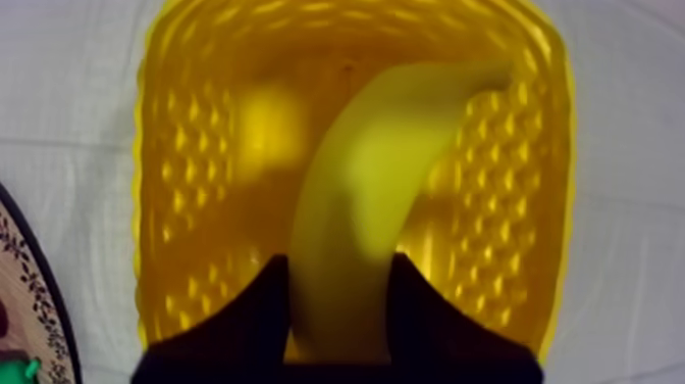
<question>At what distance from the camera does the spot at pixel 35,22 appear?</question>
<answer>205 mm.</answer>
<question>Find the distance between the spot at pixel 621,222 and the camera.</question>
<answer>280 mm.</answer>
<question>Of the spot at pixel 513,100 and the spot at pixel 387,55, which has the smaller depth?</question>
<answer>The spot at pixel 513,100.</answer>
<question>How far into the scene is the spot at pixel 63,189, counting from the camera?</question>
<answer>218 mm.</answer>
